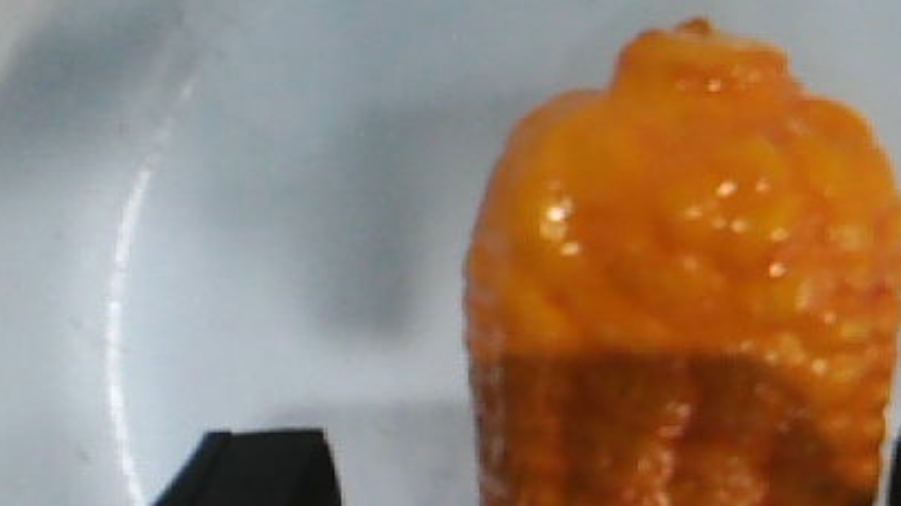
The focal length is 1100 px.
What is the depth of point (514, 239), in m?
0.10
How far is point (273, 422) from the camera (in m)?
0.15
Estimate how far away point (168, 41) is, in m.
0.14
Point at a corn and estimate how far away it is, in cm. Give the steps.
Position in the image: (688, 264)
Opposite edges: (476, 399), (886, 399)
Apparent span = 886 - 476 = 410 px
Actual span ≈ 4.0 cm
Depth = focal length × actual span / apparent span = 1100 × 4.0 / 410 = 10.7 cm
